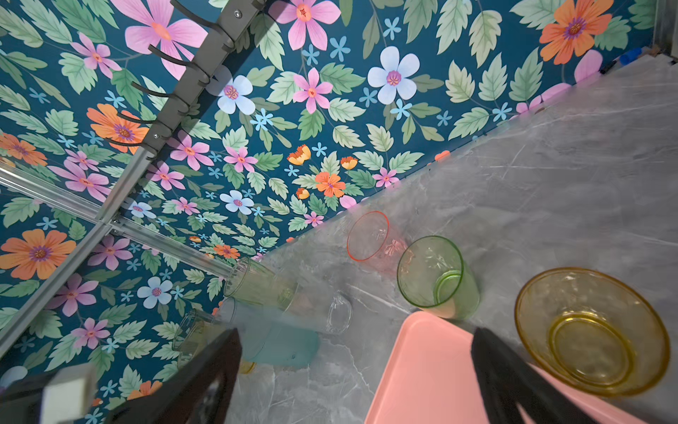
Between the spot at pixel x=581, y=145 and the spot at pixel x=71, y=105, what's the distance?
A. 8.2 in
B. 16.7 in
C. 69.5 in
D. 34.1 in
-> D.
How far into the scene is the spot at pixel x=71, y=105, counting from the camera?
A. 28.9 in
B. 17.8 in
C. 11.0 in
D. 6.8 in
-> B.
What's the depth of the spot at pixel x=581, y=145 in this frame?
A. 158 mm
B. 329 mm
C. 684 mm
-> B.
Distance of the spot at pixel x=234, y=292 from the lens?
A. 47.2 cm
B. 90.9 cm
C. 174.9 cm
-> A.
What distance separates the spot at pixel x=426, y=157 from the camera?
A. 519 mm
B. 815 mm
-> A.
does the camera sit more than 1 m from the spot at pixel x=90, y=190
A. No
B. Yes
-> A.
